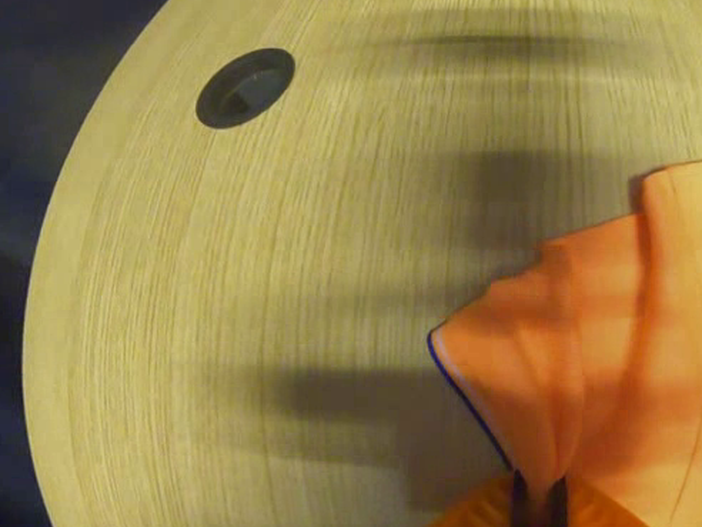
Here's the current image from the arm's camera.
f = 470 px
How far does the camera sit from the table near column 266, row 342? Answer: 0.171 metres
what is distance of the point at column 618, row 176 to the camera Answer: 0.147 metres
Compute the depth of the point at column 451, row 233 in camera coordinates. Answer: 0.162 metres
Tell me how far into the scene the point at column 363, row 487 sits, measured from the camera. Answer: 0.145 metres
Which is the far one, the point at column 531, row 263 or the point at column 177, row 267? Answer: the point at column 177, row 267
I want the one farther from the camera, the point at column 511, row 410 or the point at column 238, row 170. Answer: the point at column 238, row 170
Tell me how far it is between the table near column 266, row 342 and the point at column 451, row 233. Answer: 0.083 metres
